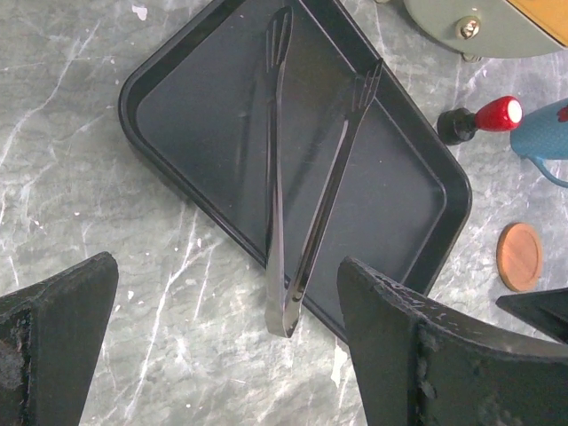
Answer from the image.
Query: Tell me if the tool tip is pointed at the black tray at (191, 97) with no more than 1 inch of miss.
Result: no
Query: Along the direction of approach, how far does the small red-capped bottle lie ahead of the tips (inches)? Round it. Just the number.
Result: 10
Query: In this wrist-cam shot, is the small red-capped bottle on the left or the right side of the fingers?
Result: right
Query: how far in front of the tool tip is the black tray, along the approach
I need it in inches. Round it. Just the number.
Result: 8
